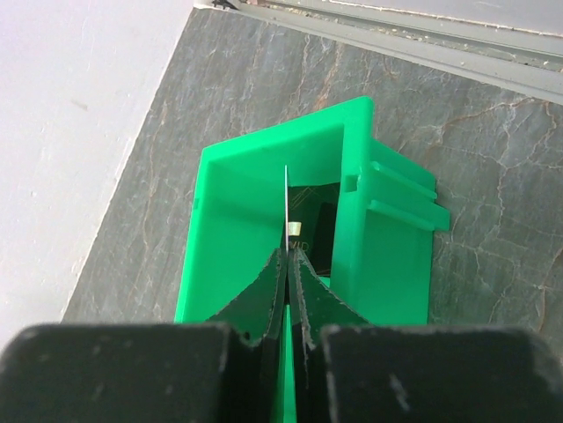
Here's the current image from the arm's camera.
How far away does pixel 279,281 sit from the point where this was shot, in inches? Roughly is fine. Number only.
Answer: 4
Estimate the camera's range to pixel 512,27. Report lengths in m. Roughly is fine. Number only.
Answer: 0.23
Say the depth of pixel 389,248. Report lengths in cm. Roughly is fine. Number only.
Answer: 15
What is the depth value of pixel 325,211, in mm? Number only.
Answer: 227
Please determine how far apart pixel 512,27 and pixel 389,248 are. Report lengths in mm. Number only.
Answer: 180
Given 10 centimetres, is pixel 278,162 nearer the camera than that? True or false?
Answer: False.
